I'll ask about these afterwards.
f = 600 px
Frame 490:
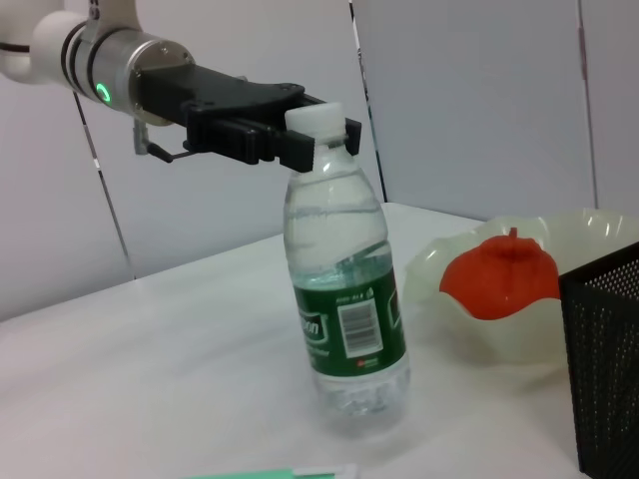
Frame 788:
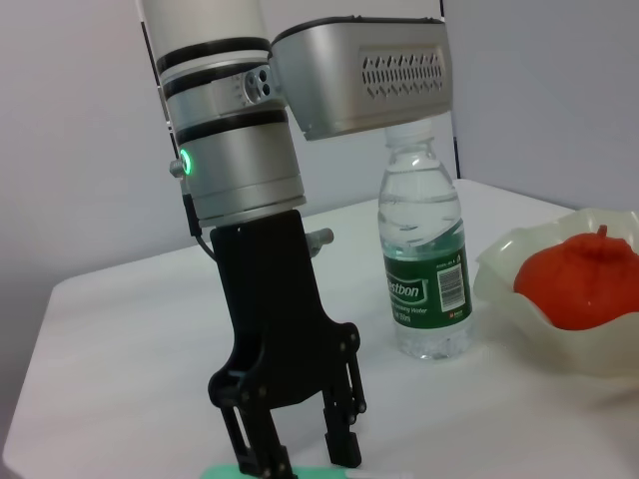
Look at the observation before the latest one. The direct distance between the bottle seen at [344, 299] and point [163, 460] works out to 17.6 centimetres.
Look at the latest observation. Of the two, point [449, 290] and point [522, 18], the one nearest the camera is point [449, 290].
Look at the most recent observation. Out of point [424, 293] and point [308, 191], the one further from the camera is point [308, 191].
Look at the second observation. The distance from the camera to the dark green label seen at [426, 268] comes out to 41.4 centimetres.
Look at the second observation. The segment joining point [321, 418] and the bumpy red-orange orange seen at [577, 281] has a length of 20.1 centimetres.
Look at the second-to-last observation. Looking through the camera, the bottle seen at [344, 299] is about 34.1 centimetres away.
